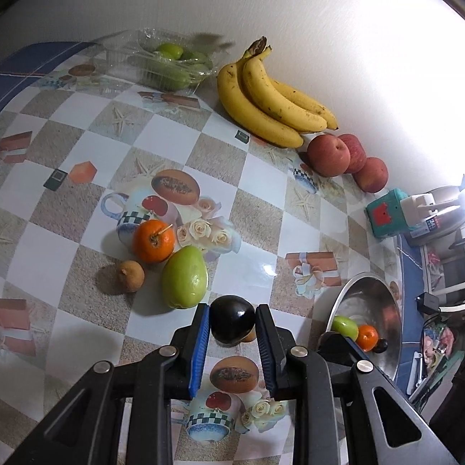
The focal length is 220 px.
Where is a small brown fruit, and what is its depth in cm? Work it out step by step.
Position in the image: (131, 276)
Edge pixels: (128, 260), (135, 292)
Span in the image = √((135 - 128)² + (292 - 260)²) = 33 px
True span ≈ 2.6 cm
Depth = focal length × true span / span in the image = 220 × 2.6 / 33 = 17.3 cm
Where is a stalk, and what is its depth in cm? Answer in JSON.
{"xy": [165, 229], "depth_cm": 17.1}
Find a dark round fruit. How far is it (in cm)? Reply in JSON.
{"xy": [232, 326], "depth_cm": 11.7}
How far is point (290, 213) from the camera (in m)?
0.280
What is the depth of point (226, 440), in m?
0.168
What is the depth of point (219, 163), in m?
0.253
